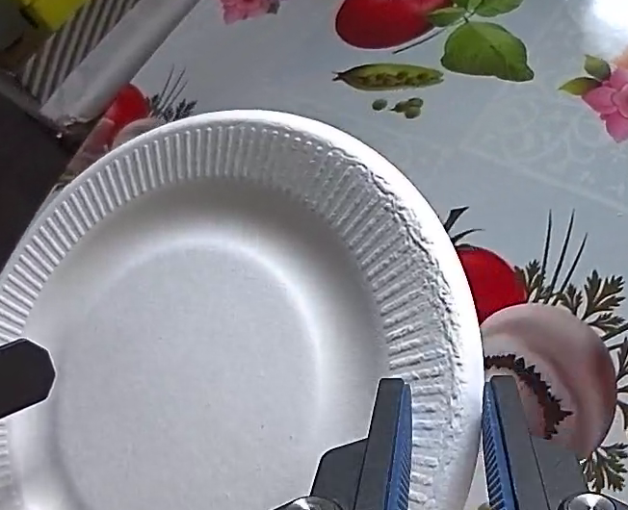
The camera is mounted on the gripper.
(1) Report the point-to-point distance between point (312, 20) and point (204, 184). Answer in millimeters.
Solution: About 187 mm.
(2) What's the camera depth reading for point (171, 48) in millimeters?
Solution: About 351 mm.
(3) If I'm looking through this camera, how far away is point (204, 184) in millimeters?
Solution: About 177 mm.
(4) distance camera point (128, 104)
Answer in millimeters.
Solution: About 346 mm.
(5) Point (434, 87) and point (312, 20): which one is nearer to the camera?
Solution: Point (434, 87).
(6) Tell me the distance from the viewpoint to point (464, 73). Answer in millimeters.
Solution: About 255 mm.
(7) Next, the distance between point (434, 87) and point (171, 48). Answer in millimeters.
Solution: About 181 mm.
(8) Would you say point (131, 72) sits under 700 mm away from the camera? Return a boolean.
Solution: True
